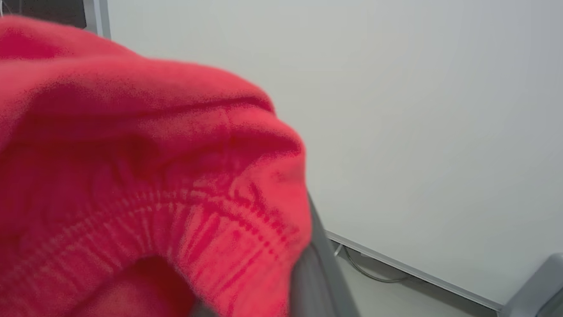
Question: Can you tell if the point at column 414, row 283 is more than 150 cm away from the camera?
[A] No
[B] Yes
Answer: A

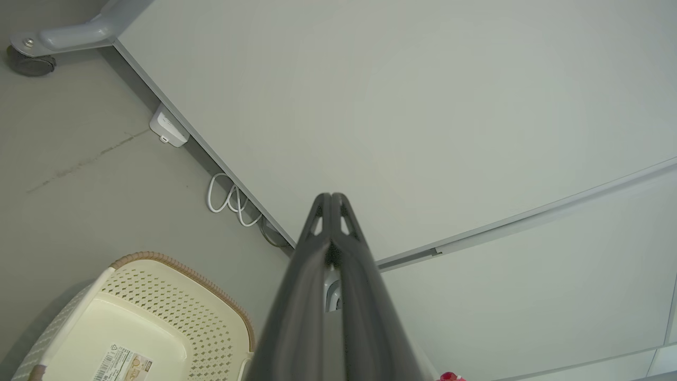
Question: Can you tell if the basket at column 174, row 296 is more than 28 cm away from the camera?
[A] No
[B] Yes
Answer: B

